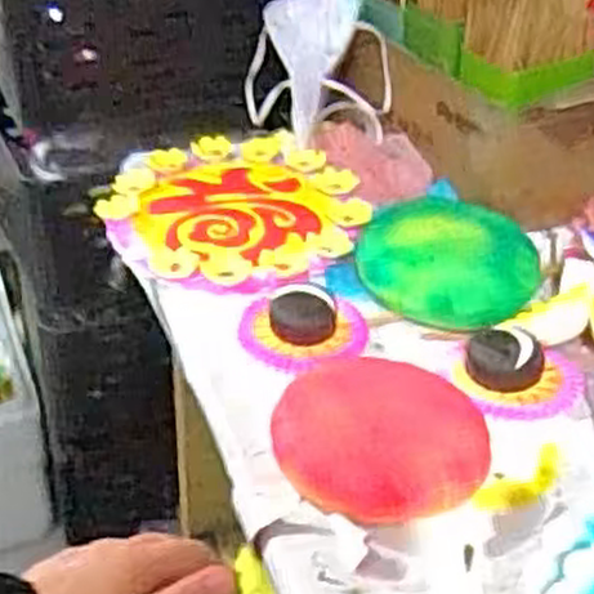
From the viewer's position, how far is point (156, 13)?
2.568 feet

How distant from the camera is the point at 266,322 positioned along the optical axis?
61.4 centimetres

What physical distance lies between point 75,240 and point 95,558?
0.44 m

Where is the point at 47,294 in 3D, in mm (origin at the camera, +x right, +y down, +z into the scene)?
(-235, -3, 908)

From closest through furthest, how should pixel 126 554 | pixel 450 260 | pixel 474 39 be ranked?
pixel 126 554
pixel 450 260
pixel 474 39

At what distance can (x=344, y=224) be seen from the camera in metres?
0.71

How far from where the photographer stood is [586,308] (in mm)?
598

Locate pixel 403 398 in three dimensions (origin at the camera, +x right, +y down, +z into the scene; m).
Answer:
(0.057, 0.054, 0.542)

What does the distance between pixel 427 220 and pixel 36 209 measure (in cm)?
36.1

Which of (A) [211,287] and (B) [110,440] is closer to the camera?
(A) [211,287]

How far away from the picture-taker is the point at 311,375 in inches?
22.48

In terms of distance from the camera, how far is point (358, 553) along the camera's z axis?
1.552ft

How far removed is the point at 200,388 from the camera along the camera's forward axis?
58.8 cm

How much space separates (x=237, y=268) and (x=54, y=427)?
16.38 inches

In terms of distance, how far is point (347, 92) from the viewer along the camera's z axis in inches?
30.79

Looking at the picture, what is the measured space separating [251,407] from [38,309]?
1.389ft

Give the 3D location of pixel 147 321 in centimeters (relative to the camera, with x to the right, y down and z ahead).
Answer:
(-14.2, 2.2, 92.1)

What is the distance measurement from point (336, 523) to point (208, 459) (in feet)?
1.51

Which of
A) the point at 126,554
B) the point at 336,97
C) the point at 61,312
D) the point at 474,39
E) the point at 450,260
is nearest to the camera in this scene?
the point at 126,554

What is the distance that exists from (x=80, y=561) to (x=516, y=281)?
323 millimetres

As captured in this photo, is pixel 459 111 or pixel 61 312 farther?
pixel 61 312

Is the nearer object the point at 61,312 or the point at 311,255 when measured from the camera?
the point at 311,255

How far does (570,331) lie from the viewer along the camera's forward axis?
604 millimetres
